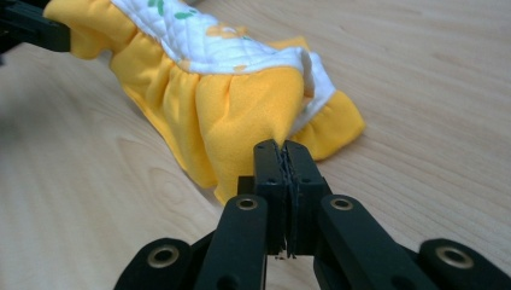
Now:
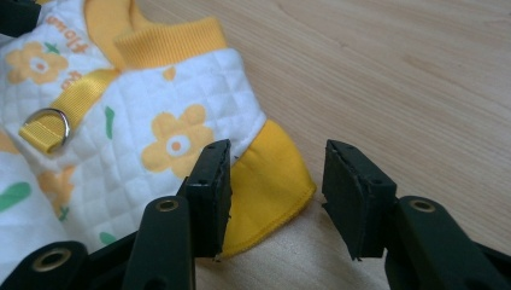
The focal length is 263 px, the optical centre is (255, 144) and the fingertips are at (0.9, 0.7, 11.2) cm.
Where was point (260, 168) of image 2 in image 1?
[332, 116]
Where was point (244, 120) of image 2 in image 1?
[323, 89]
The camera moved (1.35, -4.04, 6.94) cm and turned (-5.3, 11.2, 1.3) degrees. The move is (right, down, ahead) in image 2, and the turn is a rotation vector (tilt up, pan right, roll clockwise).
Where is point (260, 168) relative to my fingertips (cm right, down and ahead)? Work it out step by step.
Match in image 1: (332, 116)
Lens distortion: small
Without the rotation = (332, 116) rotated by (5.3, -11.2, -1.3) degrees = (278, 91)
Disparity in y = 91 − 168 = -77 px
Pixels from centre = 91 − 144 = -53 px
Depth = (focal length × move down − pixels from centre × move ahead) ÷ disparity = (263 × (-4.04) − (-53) × 6.94) ÷ (-77) = (-1062.52 − (-367.82)) ÷ (-77) = -694.7 ÷ (-77) = 9.0 cm
Right of the camera = (x − centre x) × depth ÷ focal length = (260 − 255) × 9.0 ÷ 263 = 0.2 cm
Down from the camera = (y − centre y) × depth ÷ focal length = (168 − 144) × 9.0 ÷ 263 = 0.8 cm
From the fingertips = (right, down, depth) − fingertips = (0.2, 0.8, 9.0) − (0.9, 0.7, 11.2) = (-0.7, 0.1, -2.2) cm
If I closed now, would that point be between the fingertips? yes
